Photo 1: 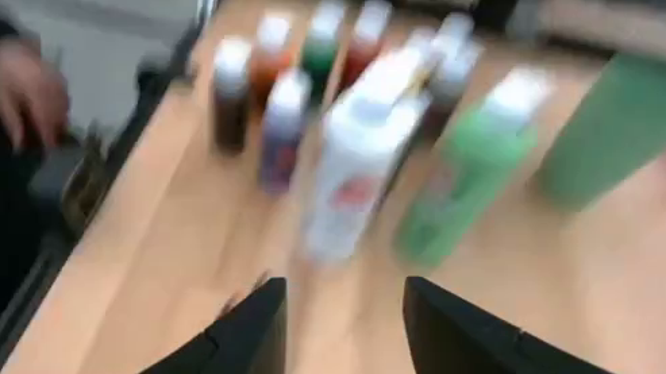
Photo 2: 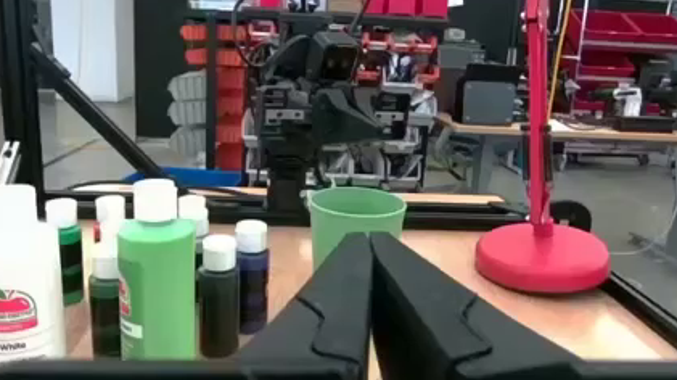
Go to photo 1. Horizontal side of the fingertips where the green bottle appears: right
